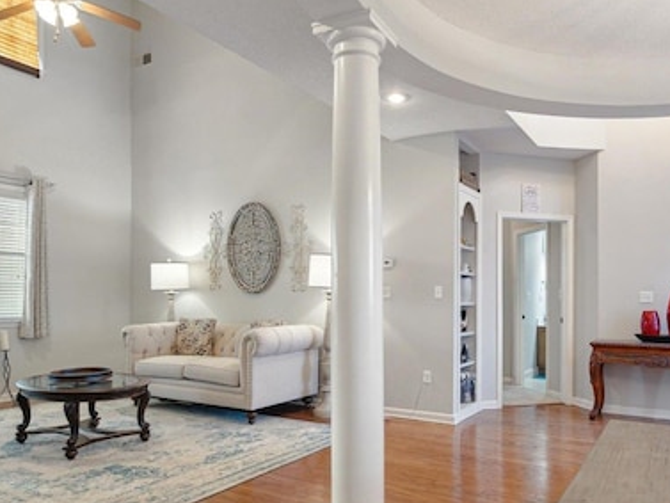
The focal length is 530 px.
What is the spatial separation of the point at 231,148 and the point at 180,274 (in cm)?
157

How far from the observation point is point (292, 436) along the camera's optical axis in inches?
164

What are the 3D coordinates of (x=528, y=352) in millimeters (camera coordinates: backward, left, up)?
(-7384, -2825, -1479)

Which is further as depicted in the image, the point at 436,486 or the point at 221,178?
the point at 221,178

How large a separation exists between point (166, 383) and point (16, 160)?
10.1 feet

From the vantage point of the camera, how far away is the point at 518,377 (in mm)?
6416

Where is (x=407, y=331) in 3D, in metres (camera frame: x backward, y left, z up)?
(-4.78, -0.68, -0.74)

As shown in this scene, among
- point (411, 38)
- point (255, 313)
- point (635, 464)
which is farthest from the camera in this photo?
point (255, 313)

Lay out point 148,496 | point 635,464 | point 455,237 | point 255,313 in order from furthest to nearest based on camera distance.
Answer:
point 255,313, point 455,237, point 148,496, point 635,464

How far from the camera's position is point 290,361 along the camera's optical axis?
4947 millimetres

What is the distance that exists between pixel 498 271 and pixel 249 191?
9.49 ft

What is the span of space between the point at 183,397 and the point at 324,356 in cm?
137

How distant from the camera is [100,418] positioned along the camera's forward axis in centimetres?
479

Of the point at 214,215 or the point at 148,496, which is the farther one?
the point at 214,215

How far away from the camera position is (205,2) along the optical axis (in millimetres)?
2370

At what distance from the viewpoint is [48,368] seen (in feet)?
20.5

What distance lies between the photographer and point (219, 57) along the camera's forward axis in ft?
21.6

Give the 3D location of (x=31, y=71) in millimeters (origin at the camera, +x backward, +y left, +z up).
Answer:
(-6361, 3335, 1960)

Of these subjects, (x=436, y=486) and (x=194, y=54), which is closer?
(x=436, y=486)

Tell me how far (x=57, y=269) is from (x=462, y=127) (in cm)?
490

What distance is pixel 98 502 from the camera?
2846 mm

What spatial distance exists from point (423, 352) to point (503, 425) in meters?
0.93

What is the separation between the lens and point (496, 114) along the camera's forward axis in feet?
13.1
